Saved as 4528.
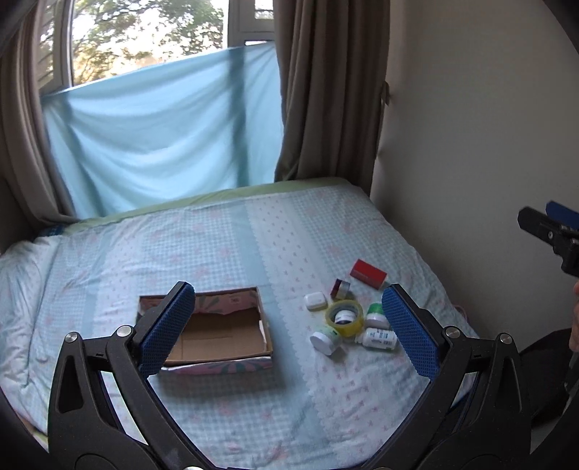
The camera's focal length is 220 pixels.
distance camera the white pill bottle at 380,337 45.5 centimetres
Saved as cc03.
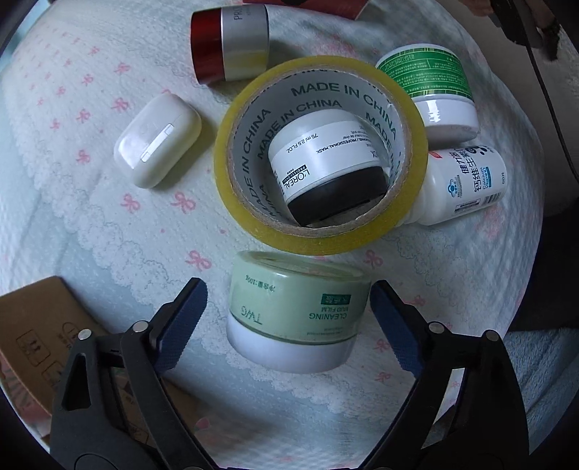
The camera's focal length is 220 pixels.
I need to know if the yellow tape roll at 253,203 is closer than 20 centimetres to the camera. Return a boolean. true
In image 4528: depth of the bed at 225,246 72.2 centimetres
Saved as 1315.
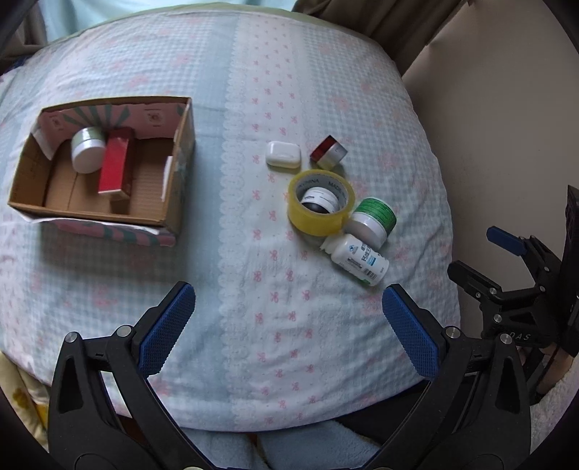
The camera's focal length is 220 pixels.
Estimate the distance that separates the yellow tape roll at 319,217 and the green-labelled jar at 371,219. 8.4 centimetres
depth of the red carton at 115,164 24.3 centimetres
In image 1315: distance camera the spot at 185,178 28.9 centimetres
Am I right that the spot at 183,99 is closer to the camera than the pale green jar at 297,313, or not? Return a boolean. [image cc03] false
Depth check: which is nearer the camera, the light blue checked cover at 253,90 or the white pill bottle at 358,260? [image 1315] the white pill bottle
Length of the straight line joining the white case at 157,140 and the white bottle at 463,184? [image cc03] 18.3 centimetres
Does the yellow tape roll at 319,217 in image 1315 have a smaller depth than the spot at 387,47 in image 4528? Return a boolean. true
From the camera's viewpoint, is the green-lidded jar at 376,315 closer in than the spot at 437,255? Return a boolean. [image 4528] true
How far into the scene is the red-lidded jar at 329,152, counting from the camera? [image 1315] 33.7 centimetres
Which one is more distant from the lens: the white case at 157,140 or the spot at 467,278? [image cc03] the spot at 467,278
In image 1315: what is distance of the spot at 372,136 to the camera 42.5 centimetres
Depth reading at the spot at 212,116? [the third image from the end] 92.5 centimetres
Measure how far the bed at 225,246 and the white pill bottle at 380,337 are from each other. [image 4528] 54.8 centimetres
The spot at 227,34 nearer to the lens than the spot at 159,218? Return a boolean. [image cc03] true
